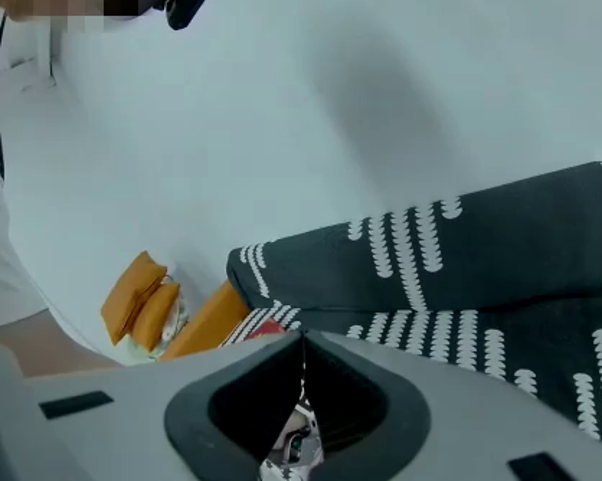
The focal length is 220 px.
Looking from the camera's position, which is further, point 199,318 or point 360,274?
point 199,318

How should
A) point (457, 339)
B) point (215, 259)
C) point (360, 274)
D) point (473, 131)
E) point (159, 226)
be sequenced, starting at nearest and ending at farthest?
point (473, 131) < point (457, 339) < point (360, 274) < point (215, 259) < point (159, 226)

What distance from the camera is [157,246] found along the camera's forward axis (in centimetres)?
150.5

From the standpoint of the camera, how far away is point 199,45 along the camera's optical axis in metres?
0.477

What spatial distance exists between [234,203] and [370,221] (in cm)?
53.5

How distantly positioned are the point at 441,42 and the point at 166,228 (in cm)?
159.7

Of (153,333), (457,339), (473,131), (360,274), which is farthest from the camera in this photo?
(153,333)

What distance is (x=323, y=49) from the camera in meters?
0.383

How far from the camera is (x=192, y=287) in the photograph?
1.626 metres

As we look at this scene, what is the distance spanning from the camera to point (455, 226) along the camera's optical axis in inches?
17.28

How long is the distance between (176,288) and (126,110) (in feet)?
3.273

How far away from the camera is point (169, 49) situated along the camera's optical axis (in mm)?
518

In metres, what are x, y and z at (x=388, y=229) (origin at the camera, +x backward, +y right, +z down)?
(-0.552, 0.231, -0.027)

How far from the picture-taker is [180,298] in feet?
3.830

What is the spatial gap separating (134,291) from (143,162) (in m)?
0.711

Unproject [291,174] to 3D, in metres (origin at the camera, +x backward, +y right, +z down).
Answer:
(-0.638, -0.029, -0.198)

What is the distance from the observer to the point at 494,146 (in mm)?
342

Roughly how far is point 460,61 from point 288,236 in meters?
0.720

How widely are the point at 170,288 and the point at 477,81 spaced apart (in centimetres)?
148.2

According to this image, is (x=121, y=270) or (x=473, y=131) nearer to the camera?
(x=473, y=131)

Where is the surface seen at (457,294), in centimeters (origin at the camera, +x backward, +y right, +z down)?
(-49.6, 40.9, 14.8)

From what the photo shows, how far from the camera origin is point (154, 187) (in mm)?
1087

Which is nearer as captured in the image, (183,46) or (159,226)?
(183,46)
